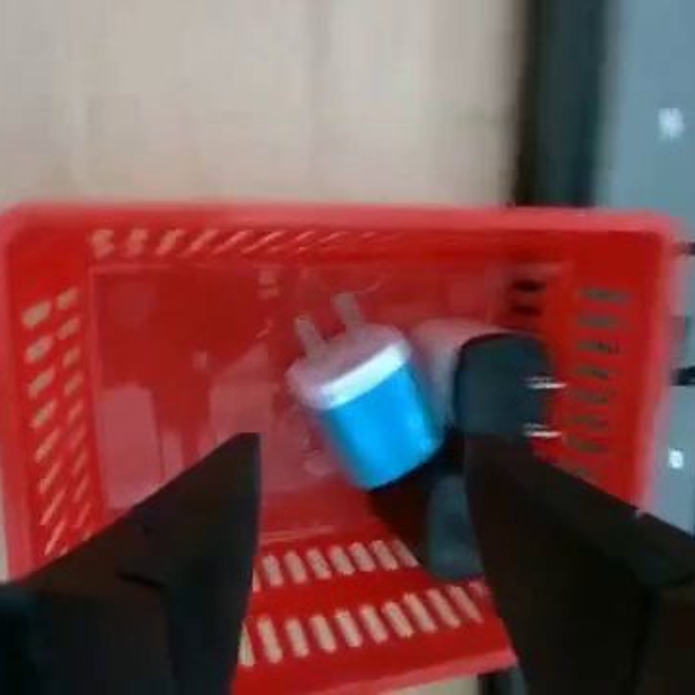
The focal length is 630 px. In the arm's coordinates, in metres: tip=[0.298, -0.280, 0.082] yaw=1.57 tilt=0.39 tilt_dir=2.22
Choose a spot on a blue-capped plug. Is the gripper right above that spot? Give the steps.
Blue-capped plug: pixel (369, 410)
Where the gripper would land: (259, 385)
Offset right in the image ≈ 0.020 m
Offset up in the image ≈ -0.002 m
Image right, in the arm's axes = (cos(yaw), sin(yaw)) = (cos(1.57), sin(1.57)) = (0.001, 1.000)
Image up, in the arm's axes = (-sin(yaw), cos(yaw)) = (-1.000, 0.001)
Move = offset right × image right + offset up × image up = 0.020 × (0.001, 1.000) + (-0.002) × (-1.000, 0.001) = (0.002, 0.020) m
New position = tip + move = (0.298, -0.280) + (0.002, 0.020) = (0.300, -0.260) m
Length of the move = √(0.002² + 0.020²) = 0.02010 m
Lined up (within 0.02 m)? 0.02010 ≥ 0.02, so no
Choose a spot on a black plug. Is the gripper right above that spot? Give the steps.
Black plug: pixel (508, 392)
Where the gripper would land: (259, 385)
Offset right in the image ≈ 0.058 m
Offset up in the image ≈ 0.001 m
Image right, in the arm's axes = (cos(yaw), sin(yaw)) = (cos(1.57), sin(1.57)) = (0.001, 1.000)
Image up, in the arm's axes = (-sin(yaw), cos(yaw)) = (-1.000, 0.001)
Move = offset right × image right + offset up × image up = 0.058 × (0.001, 1.000) + 0.001 × (-1.000, 0.001) = (-0.001, 0.058) m
New position = tip + move = (0.298, -0.280) + (-0.001, 0.058) = (0.297, -0.222) m
Length of the move = √((-0.001)² + 0.058²) = 0.058 m
Lined up (within 0.02 m)? 0.058 ≥ 0.02, so no
